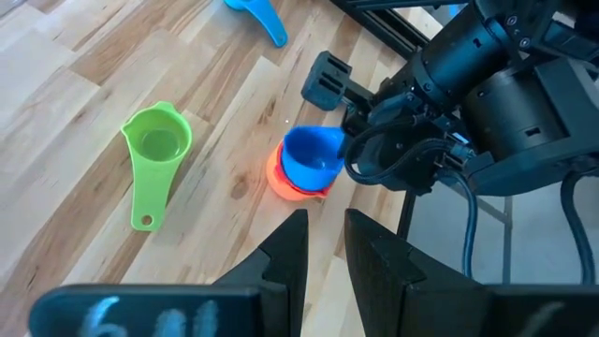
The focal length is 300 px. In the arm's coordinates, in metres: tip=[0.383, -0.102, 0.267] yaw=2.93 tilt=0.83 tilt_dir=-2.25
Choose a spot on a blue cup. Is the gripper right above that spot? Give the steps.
Blue cup: pixel (309, 163)
Spot straight below the gripper: (203, 267)
Offset right in the picture ~ 0.085 m
Offset up in the picture ~ 0.106 m
Picture right, in the arm's axes = (cos(yaw), sin(yaw)) = (cos(2.93), sin(2.93)) = (-0.978, 0.210)
Picture up, in the arm's axes = (-sin(yaw), cos(yaw)) = (-0.210, -0.978)
Move = offset right * picture right + offset up * picture up = 0.085 * (-0.978, 0.210) + 0.106 * (-0.210, -0.978) = (-0.105, -0.086) m
New position = tip + move = (0.383, -0.102) + (-0.105, -0.086) = (0.278, -0.188) m
Distance to move = sqrt((-0.105)**2 + (-0.086)**2) = 0.136 m
Lined up (within 0.02 m)? 0.136 >= 0.02, so no
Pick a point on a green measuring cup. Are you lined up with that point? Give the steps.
Green measuring cup: pixel (156, 130)
Spot straight below the gripper: (203, 267)
Offset right in the picture ~ -0.073 m
Offset up in the picture ~ 0.150 m
Picture right, in the arm's axes = (cos(yaw), sin(yaw)) = (cos(2.93), sin(2.93)) = (-0.978, 0.210)
Picture up, in the arm's axes = (-sin(yaw), cos(yaw)) = (-0.210, -0.978)
Move = offset right * picture right + offset up * picture up = -0.073 * (-0.978, 0.210) + 0.150 * (-0.210, -0.978) = (0.040, -0.162) m
New position = tip + move = (0.383, -0.102) + (0.040, -0.162) = (0.423, -0.264) m
Distance to move = sqrt(0.040**2 + (-0.162)**2) = 0.167 m
Lined up (within 0.02 m)? 0.167 >= 0.02, so no
